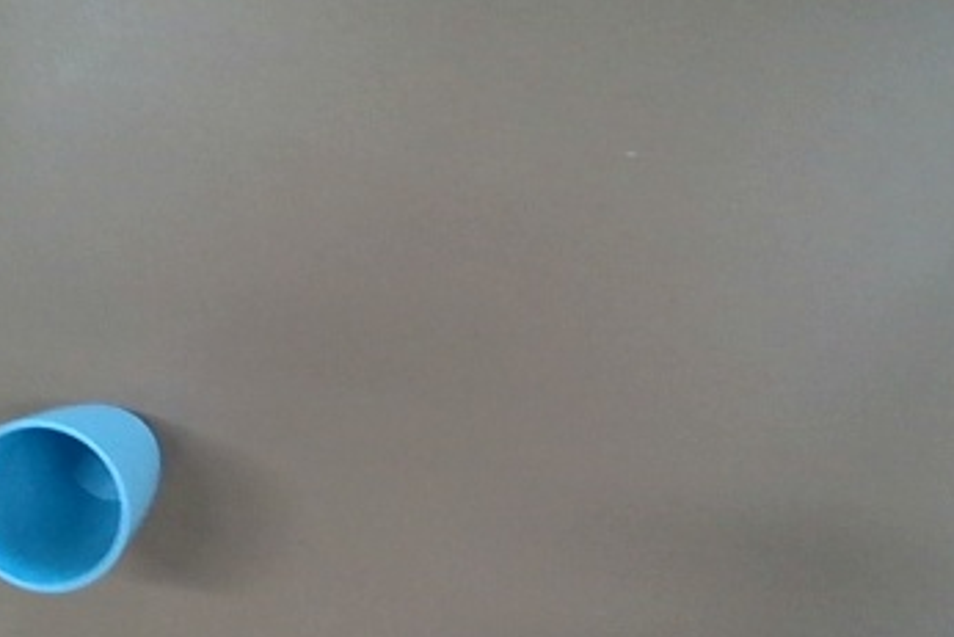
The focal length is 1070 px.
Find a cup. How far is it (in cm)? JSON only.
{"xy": [53, 492], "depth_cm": 54.9}
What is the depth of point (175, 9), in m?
0.525
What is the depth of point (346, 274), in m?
0.548
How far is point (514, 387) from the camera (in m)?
0.555
